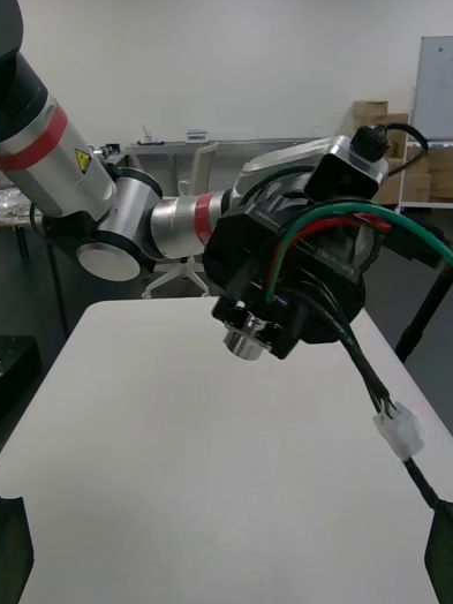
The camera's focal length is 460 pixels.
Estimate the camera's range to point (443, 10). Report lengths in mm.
roughly 4243 mm

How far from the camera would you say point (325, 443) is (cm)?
roughly 72.4 cm

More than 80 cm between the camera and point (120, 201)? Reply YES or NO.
NO

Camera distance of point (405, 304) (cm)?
roughly 306.6 cm

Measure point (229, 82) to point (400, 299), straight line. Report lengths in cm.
roughly 277.3 cm

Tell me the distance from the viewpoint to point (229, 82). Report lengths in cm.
roughly 443.4 cm

